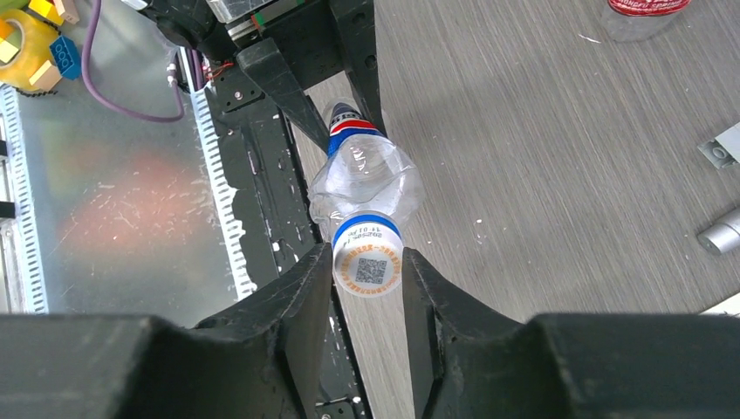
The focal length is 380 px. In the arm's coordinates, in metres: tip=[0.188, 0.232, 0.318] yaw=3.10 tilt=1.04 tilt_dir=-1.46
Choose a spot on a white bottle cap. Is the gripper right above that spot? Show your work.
White bottle cap: at (368, 244)
Spot straight below the gripper: (364, 253)
Offset right in the picture ≈ 0.002 m
Offset up in the picture ≈ 0.004 m
Picture right, in the arm's axes = (cos(yaw), sin(yaw)) = (cos(3.10), sin(3.10)) = (-0.999, 0.042)
Picture up, in the arm's axes = (-sin(yaw), cos(yaw)) = (-0.042, -0.999)
Move = offset right · picture right + offset up · picture up = 0.002 · (-0.999, 0.042) + 0.004 · (-0.042, -0.999) = (-0.002, -0.004) m
Target = tip + move = (0.188, 0.232) + (-0.002, -0.004) = (0.186, 0.228) m
Distance to move = √((-0.002)² + (-0.004)²) = 0.004 m
Lined up (within 0.02 m)? 0.004 < 0.02, so yes
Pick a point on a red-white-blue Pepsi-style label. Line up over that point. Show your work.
Red-white-blue Pepsi-style label: at (347, 126)
Spot straight below the gripper: (364, 253)
Offset right in the picture ≈ -0.031 m
Offset up in the picture ≈ 0.082 m
Picture right, in the arm's axes = (cos(yaw), sin(yaw)) = (cos(3.10), sin(3.10)) = (-0.999, 0.042)
Picture up, in the arm's axes = (-sin(yaw), cos(yaw)) = (-0.042, -0.999)
Move = offset right · picture right + offset up · picture up = -0.031 · (-0.999, 0.042) + 0.082 · (-0.042, -0.999) = (0.028, -0.083) m
Target = tip + move = (0.188, 0.232) + (0.028, -0.083) = (0.216, 0.149) m
Distance to move = √(0.028² + (-0.083)²) = 0.088 m
Lined up already (within 0.02 m)? 0.088 ≥ 0.02, so no
